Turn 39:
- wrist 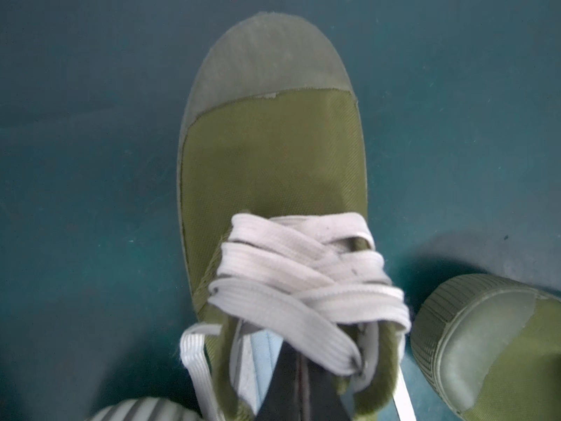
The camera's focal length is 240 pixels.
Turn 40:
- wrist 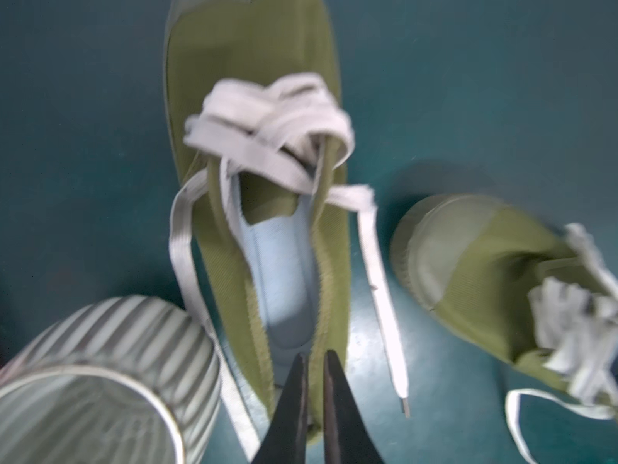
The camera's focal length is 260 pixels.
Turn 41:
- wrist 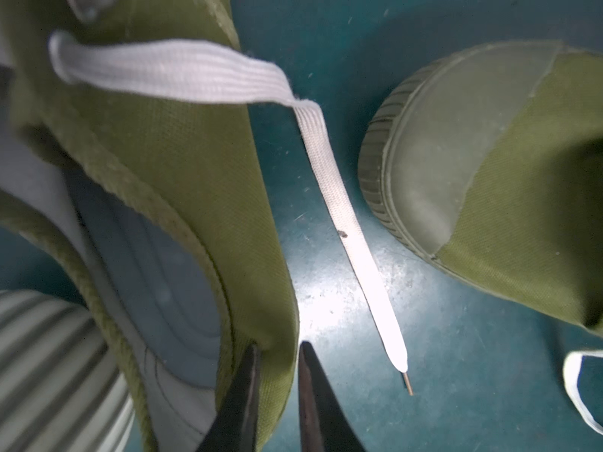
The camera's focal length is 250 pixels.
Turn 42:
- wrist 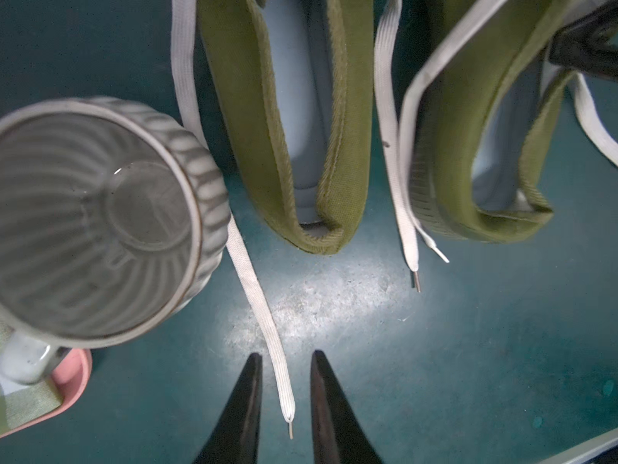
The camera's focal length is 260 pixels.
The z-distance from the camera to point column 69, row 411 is 0.172m.
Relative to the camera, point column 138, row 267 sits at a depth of 0.146m.
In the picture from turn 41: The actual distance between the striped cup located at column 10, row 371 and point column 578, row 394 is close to 0.313m.
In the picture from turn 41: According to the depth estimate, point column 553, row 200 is 0.102m from the camera.
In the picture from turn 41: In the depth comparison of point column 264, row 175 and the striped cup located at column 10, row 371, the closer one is the striped cup located at column 10, row 371.
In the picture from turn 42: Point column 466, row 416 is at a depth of 0.263m.
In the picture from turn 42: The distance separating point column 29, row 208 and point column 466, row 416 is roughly 0.357m.
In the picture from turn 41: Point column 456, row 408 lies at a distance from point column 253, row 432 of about 0.171m.
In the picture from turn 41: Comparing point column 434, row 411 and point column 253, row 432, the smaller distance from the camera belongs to point column 253, row 432.
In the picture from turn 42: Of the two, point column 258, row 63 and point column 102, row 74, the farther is point column 102, row 74.
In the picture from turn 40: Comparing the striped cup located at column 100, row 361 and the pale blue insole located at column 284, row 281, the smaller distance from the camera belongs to the striped cup.
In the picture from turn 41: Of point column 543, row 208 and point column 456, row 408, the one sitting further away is point column 456, row 408.
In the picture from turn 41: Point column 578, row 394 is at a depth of 0.195m.
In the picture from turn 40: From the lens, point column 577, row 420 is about 0.264m away.
